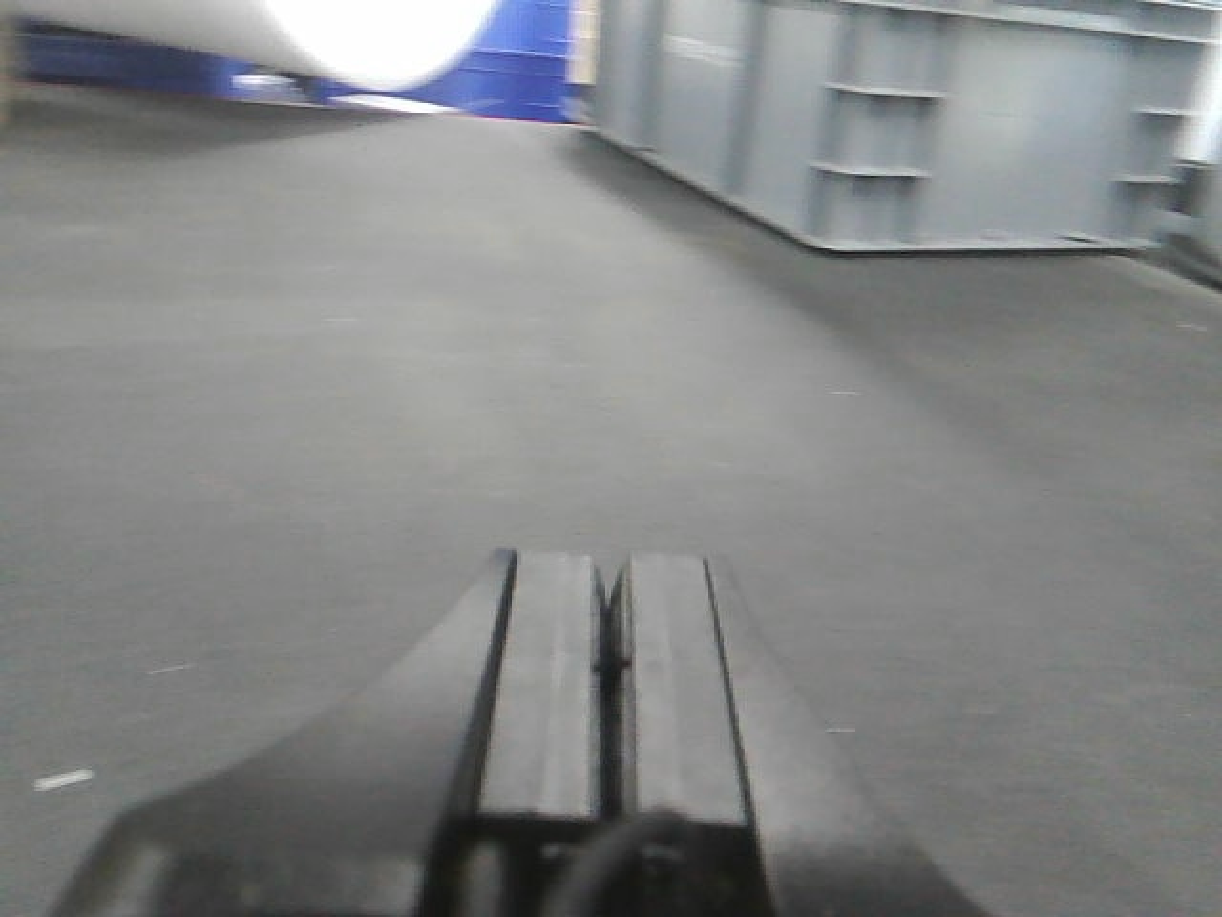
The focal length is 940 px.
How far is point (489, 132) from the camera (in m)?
1.152
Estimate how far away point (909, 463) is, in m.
0.467
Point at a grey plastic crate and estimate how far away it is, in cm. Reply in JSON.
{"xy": [871, 125], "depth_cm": 75.8}
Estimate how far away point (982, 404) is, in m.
0.546
